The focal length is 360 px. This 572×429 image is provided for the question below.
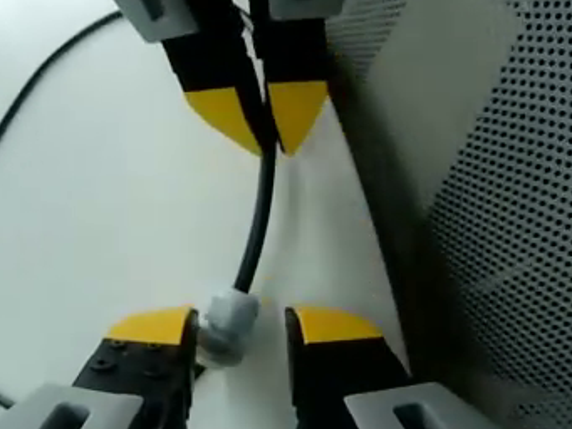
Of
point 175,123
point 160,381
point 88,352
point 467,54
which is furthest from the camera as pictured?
point 175,123

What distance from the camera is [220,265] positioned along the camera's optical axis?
15.4 centimetres

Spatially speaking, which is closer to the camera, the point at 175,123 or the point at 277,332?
the point at 277,332

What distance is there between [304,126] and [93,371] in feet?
0.352

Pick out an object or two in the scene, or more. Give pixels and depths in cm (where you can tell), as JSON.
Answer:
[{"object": "gland", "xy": [232, 319], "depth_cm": 12.5}, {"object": "cable", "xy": [260, 205]}]

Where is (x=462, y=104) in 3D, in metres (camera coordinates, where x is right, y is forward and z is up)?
(0.075, 0.130, 0.042)

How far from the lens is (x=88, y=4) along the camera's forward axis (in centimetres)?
22.8

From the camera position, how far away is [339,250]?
15.2cm

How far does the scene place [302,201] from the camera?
0.161 m

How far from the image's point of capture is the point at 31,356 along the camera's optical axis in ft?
0.460

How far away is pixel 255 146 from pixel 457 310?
11.8 cm

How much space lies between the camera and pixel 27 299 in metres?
0.151

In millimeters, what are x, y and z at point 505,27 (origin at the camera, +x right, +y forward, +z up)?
(84, 99, 62)

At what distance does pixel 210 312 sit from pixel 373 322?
0.216 feet

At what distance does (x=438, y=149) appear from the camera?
148 mm

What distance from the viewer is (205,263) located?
0.154 m

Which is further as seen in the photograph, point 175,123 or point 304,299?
point 175,123

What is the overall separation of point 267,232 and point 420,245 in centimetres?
7.2
